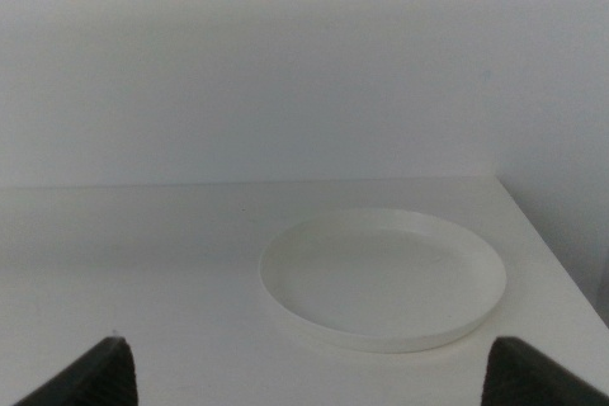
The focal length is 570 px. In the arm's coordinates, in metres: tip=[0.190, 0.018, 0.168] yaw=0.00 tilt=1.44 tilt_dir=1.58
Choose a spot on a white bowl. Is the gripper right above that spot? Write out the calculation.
White bowl: pixel (383, 277)
Where the gripper would land: below the image
Error right in the image ≈ 0.074 m
Error up in the image ≈ 0.302 m
Image right, in the arm's axes = (cos(yaw), sin(yaw)) = (cos(0.00), sin(0.00)) = (1.000, 0.000)
Image up, in the arm's axes = (-sin(yaw), cos(yaw)) = (0.000, 1.000)
Move = error right × image right + error up × image up = 0.074 × (1.000, 0.000) + 0.302 × (0.000, 1.000) = (0.074, 0.302) m
New position = tip + move = (0.190, 0.018) + (0.074, 0.302) = (0.264, 0.320) m
Distance to move = √(0.074² + 0.302²) = 0.311 m
Lined up (within 0.02 m)? 0.311 ≥ 0.02, so no
